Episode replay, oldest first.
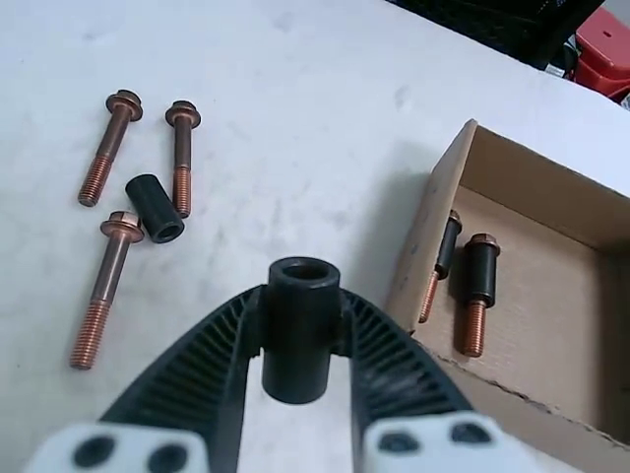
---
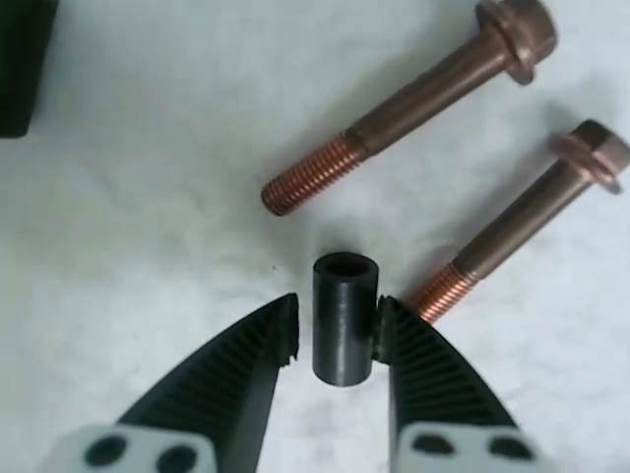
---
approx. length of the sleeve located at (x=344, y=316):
3.7 centimetres
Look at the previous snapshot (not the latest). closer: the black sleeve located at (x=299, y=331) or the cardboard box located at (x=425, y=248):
the black sleeve
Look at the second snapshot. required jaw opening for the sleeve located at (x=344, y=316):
1.7 centimetres
